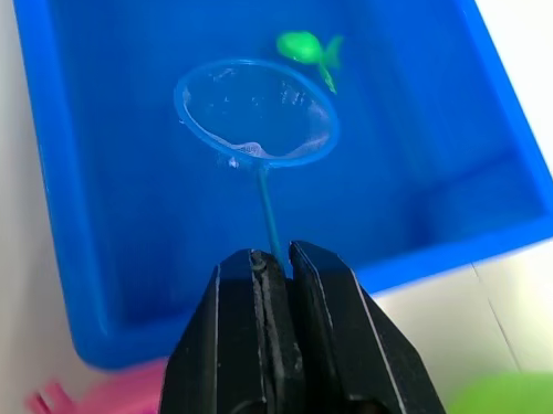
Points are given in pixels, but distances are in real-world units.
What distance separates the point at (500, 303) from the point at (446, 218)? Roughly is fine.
About 8 centimeters
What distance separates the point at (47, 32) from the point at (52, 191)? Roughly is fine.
About 5 centimeters
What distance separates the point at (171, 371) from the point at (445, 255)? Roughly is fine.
About 14 centimeters
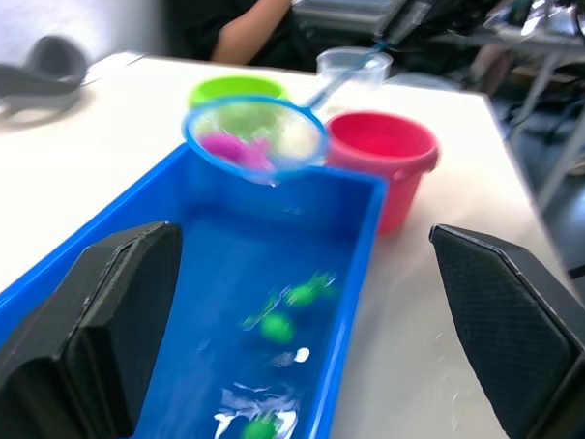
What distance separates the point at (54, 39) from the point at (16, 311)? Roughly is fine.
About 65 centimeters
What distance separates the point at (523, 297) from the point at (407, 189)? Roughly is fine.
About 29 centimeters
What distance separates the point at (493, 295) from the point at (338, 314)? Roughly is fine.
About 15 centimeters
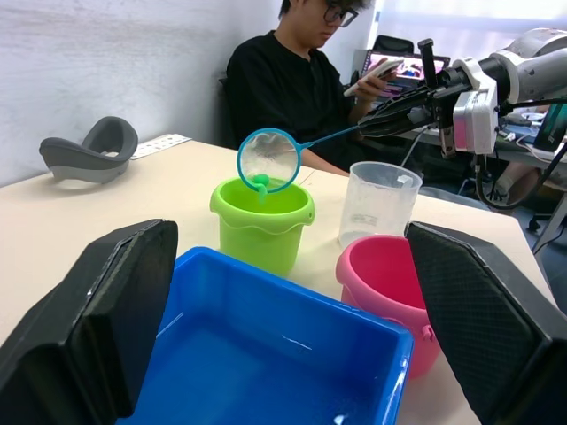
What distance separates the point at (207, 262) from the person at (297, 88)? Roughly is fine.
About 88 centimeters
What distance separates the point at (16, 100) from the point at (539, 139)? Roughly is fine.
About 149 centimeters
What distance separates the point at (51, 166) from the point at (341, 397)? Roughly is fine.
About 56 centimeters
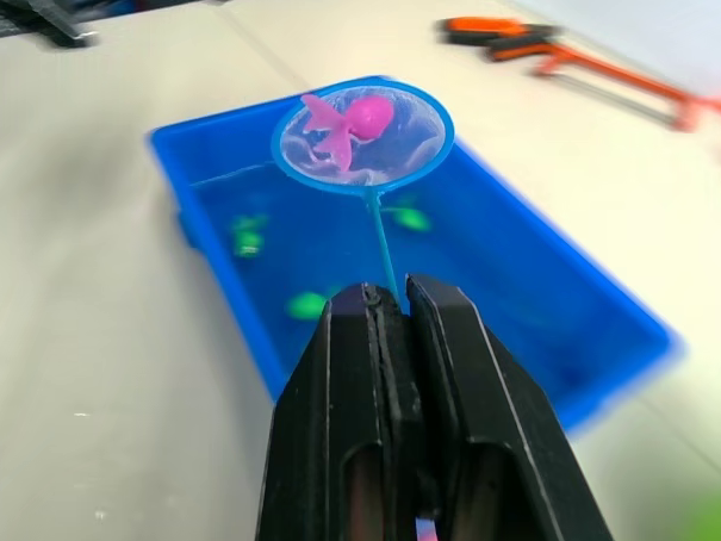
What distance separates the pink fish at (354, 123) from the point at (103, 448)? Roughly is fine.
About 22 centimeters
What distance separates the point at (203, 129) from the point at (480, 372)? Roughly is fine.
About 33 centimeters
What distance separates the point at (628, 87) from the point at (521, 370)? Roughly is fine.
About 63 centimeters
